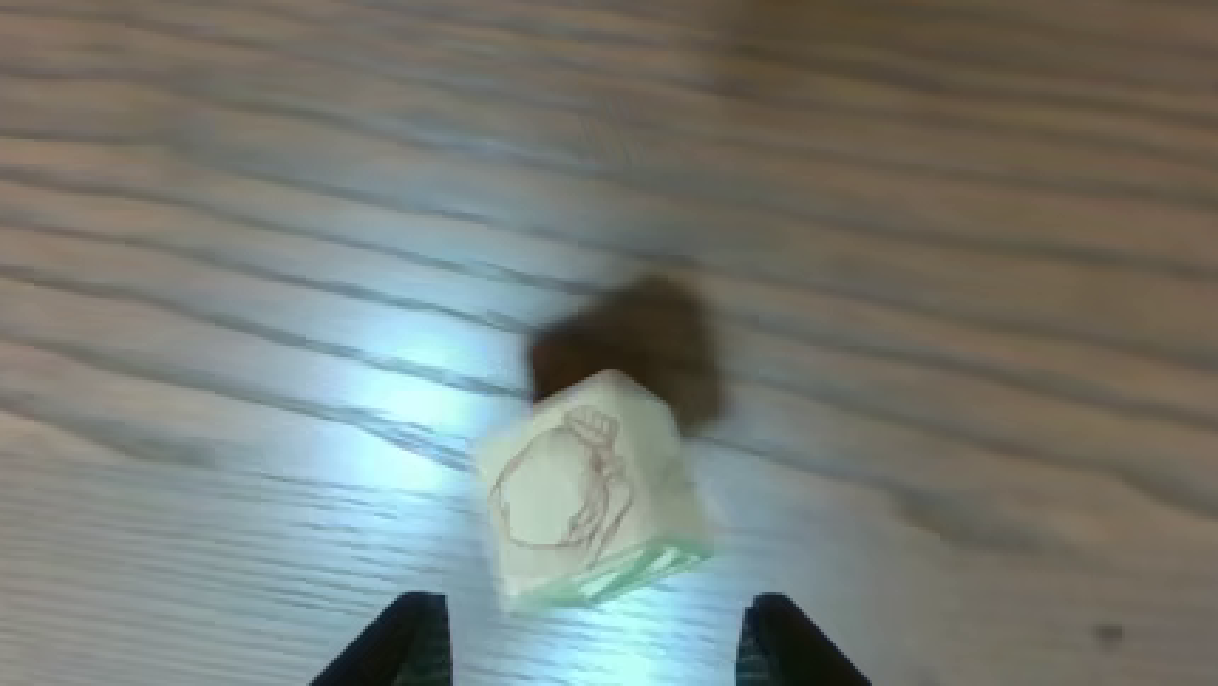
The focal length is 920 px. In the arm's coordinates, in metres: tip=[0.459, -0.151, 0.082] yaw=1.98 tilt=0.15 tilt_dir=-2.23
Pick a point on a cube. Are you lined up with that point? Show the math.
Cube: at (599, 525)
Going straight down, the gripper lands at: (614, 339)
Offset right in the picture: about 0.000 m
Offset up in the picture: about -0.018 m
Picture right, in the arm's axes = (cos(yaw), sin(yaw)) = (cos(1.98), sin(1.98)) = (-0.398, 0.917)
Picture up, in the arm's axes = (-sin(yaw), cos(yaw)) = (-0.917, -0.398)
Move = offset right * picture right + offset up * picture up = 0.000 * (-0.398, 0.917) + (-0.018) * (-0.917, -0.398) = (0.017, 0.007) m
New position = tip + move = (0.459, -0.151) + (0.017, 0.007) = (0.476, -0.144) m
Length of the move = sqrt(0.017^2 + 0.007^2) = 0.018 m
Lined up (within 0.02 m)? 0.018 < 0.02, so yes
